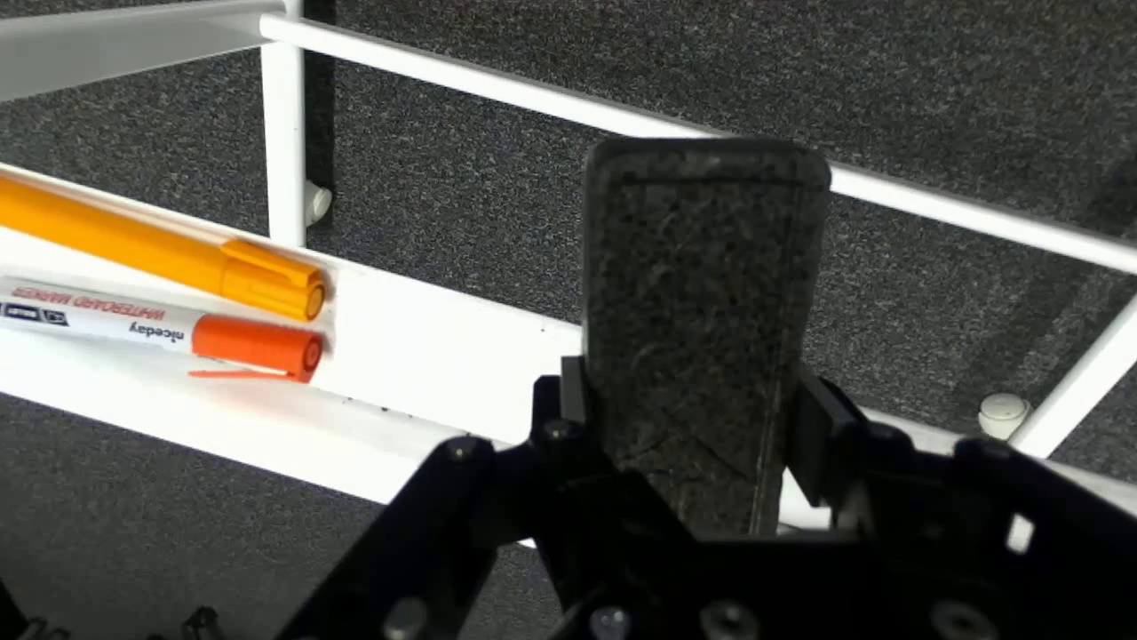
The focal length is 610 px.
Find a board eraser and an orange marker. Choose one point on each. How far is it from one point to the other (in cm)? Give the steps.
Board eraser: at (704, 207), depth ~ 13.3 cm
Orange marker: at (234, 269), depth ~ 20.5 cm
Offset across the image ~ 14.1 cm
Depth offset = 20.5 - 13.3 = 7.2 cm
Distance = sqrt(offset across the image**2 + depth offset**2) = sqrt(14.1**2 + 7.2**2) = 15.8 cm
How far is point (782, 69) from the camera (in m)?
0.86
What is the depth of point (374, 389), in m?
0.24
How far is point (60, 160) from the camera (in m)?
1.13
